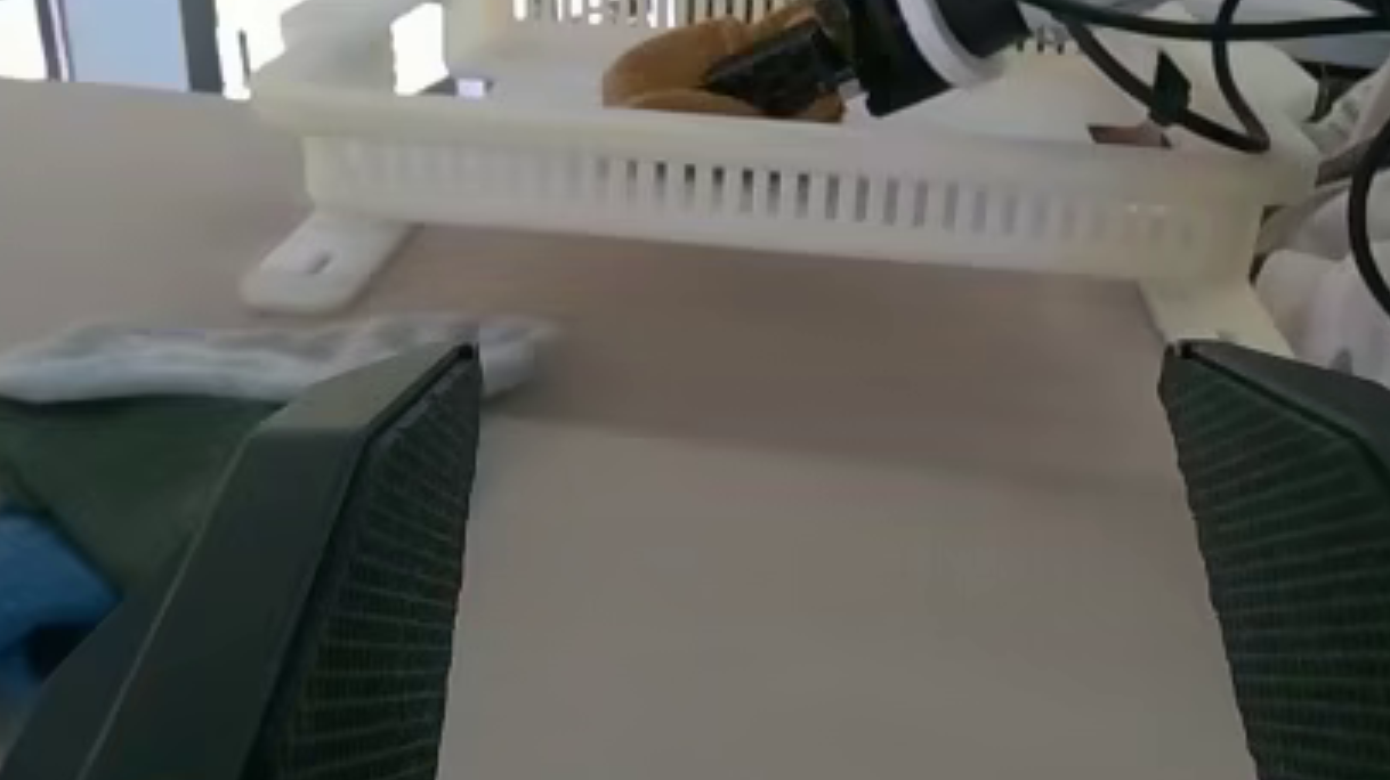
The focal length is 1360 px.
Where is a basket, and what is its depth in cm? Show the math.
Pixel: (984, 179)
Edges: (270, 120), (1310, 153)
Apparent span = √((1310 − 270)² + (153 − 120)²) = 1041 px
Real span ≈ 32.5 cm
Depth = focal length × real span / apparent span = 1360 × 32.5 / 1041 = 42.5 cm
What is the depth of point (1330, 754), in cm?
7.9
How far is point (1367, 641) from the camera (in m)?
0.074
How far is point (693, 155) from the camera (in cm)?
42.0
